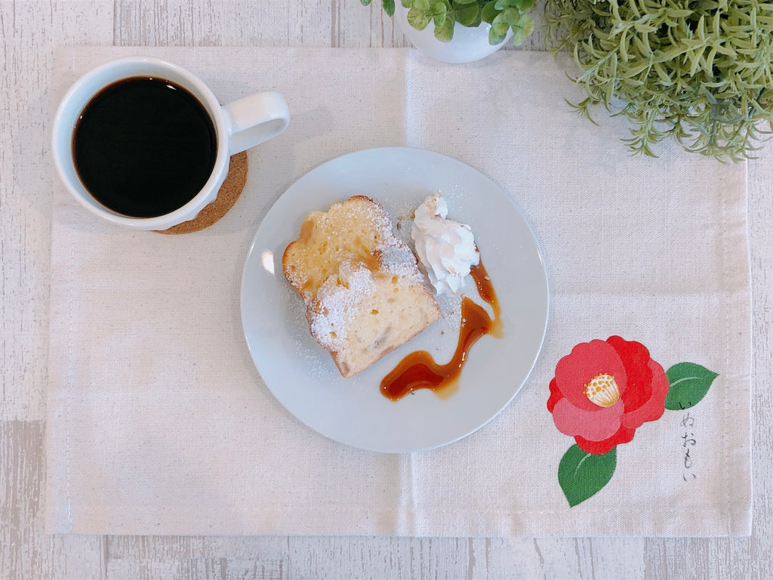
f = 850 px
Longest visible extent of the white coffee mug? Give it in inches. Answer: ~4.8 inches
How far from the camera would you say the white coffee mug is? Give it in inches. Answer: ~17.2 inches
What's the real length of the white linen placemat, longest dimension? Give it in inches. Answer: ~16.5 inches
What's the camera's distance to the white linen placemat? Give it in inches. Answer: ~20.0 inches
5 inches wide hole, the white ceramic plate pass or not Answer: no
Distance of the white ceramic plate @ 361,391 relative to the white coffee mug @ 226,121? Give it in inches. Answer: ~6.7 inches
